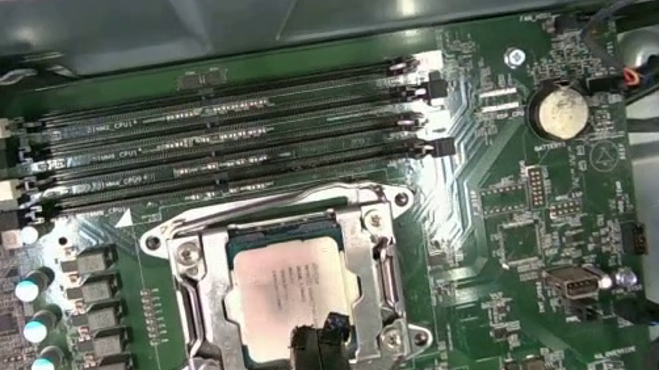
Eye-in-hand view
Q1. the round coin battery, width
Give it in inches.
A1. around 0.9 in

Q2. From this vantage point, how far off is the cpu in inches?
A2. around 7.5 in

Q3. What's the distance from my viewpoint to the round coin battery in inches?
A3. around 7.8 in

